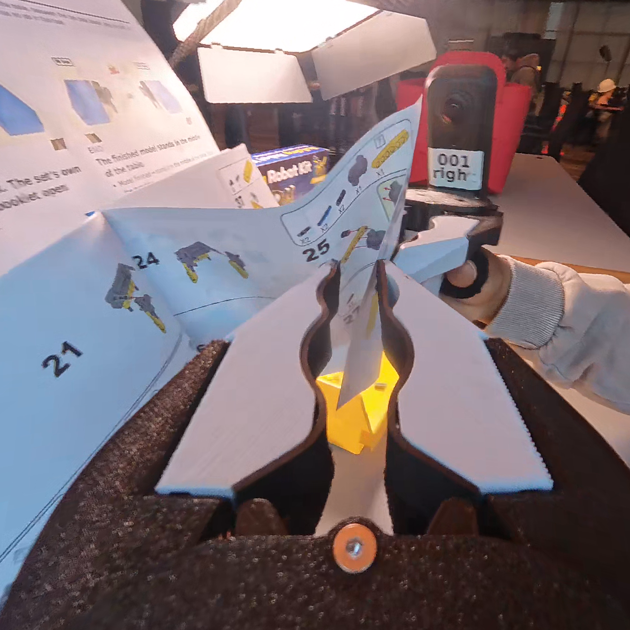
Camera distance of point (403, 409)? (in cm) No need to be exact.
8cm

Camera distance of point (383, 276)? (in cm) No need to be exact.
12cm

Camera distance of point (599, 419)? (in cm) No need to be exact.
43cm

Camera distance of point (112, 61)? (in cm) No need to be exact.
27cm

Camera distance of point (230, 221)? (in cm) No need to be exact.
18cm

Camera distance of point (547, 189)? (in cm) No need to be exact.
108cm

